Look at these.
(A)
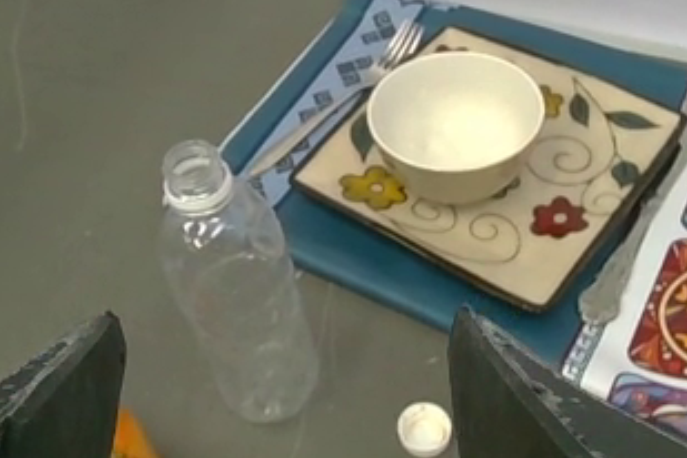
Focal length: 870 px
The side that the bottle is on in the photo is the left.
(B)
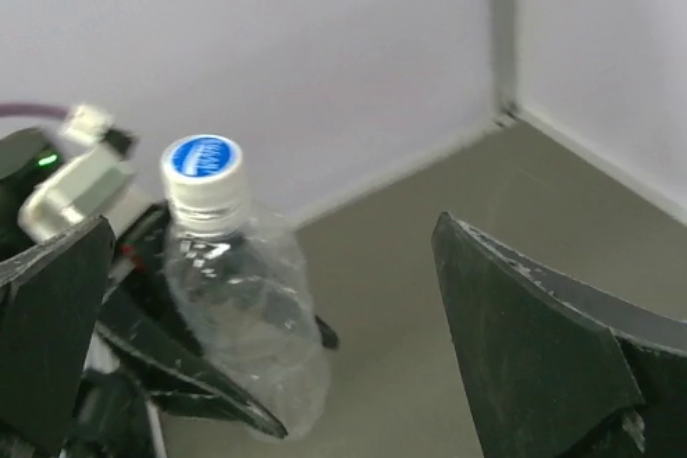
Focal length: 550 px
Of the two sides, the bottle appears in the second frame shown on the left.
